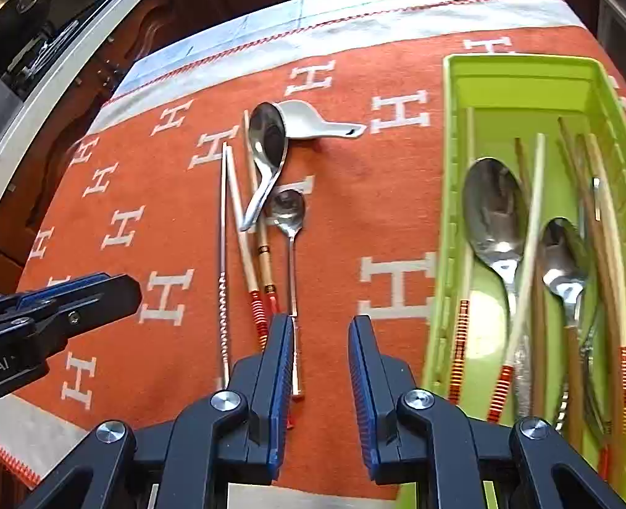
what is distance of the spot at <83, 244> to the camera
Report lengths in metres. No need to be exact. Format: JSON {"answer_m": 0.36}
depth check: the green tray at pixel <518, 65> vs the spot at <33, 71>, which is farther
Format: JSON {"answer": "spot at <33, 71>"}
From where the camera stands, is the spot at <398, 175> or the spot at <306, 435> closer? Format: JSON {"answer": "spot at <306, 435>"}
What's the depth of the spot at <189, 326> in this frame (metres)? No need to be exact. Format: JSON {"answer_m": 0.26}
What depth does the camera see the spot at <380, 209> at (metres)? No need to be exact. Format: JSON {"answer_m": 0.25}
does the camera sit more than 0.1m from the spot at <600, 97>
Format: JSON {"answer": true}
